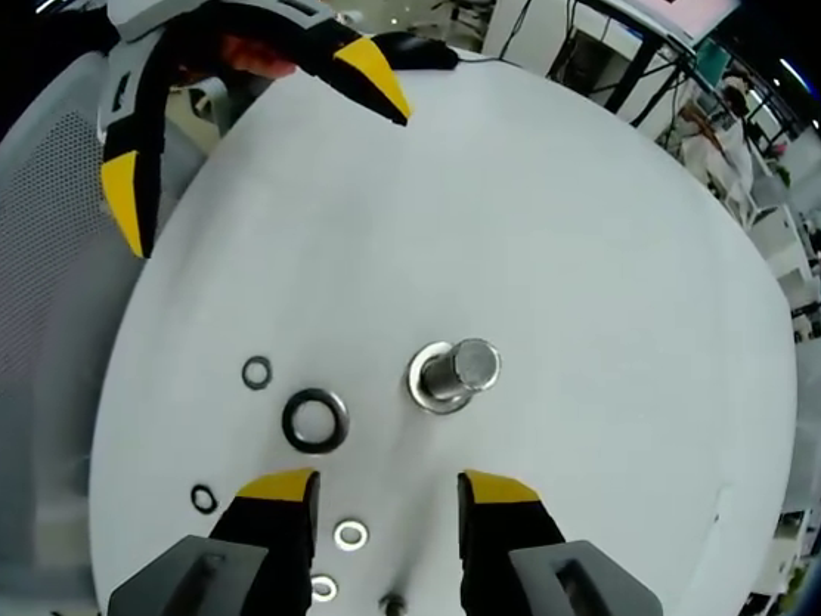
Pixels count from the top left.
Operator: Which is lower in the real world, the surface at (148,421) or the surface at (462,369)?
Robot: the surface at (148,421)
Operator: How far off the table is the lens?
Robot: 166 mm
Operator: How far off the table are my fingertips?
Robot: 30 mm
